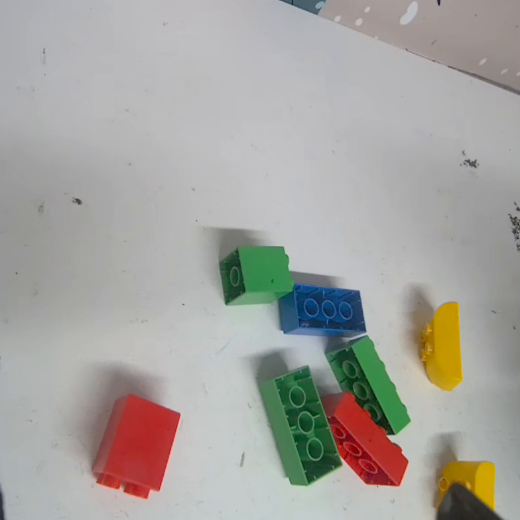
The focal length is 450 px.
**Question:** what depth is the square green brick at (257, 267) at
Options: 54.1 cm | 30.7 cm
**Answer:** 30.7 cm

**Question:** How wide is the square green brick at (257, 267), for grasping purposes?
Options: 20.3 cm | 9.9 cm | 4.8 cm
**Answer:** 4.8 cm

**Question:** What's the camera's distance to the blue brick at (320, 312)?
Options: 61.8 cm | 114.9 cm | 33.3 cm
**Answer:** 33.3 cm

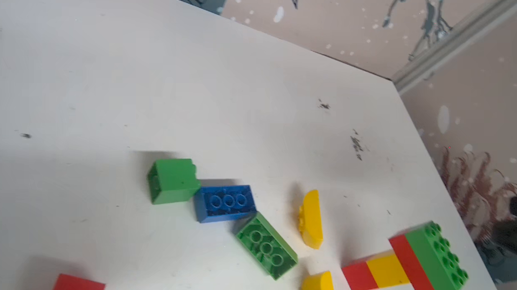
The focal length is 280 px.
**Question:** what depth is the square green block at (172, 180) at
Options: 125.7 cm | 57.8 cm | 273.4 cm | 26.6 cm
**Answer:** 26.6 cm

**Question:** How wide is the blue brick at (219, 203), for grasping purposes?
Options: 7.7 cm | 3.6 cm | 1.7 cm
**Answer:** 3.6 cm

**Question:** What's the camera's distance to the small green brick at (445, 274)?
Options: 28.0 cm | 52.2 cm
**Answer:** 28.0 cm

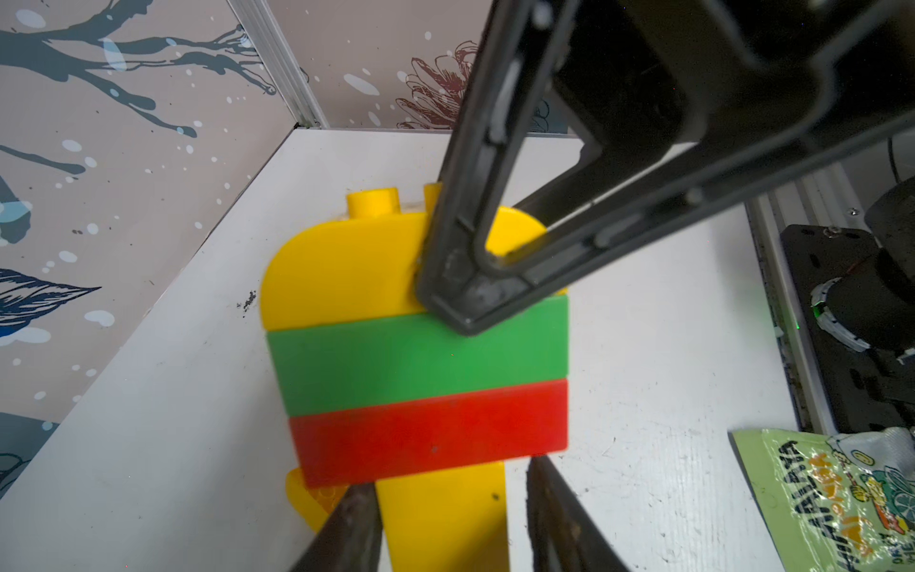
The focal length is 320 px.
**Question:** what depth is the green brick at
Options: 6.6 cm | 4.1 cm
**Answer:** 6.6 cm

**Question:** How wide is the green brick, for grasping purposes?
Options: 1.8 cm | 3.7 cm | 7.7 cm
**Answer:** 1.8 cm

